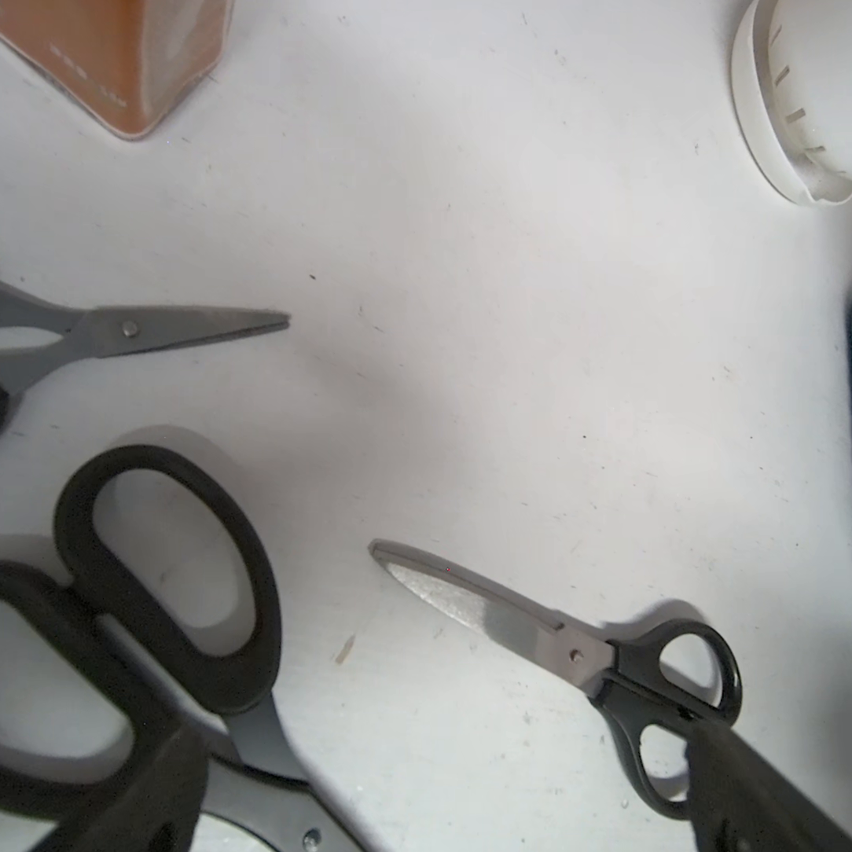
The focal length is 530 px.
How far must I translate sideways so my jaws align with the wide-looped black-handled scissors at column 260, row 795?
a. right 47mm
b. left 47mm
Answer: b
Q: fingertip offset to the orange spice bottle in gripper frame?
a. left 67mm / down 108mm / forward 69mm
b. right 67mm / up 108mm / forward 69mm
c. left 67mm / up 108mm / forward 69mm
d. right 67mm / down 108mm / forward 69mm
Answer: c
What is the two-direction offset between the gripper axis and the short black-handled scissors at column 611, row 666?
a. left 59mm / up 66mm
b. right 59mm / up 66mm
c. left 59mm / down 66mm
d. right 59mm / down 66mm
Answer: d
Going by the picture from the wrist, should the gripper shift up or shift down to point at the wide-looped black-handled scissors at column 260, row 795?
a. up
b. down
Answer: b
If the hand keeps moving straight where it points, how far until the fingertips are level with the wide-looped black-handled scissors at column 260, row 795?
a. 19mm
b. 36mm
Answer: a
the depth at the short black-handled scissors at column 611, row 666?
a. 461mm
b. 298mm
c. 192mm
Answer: c
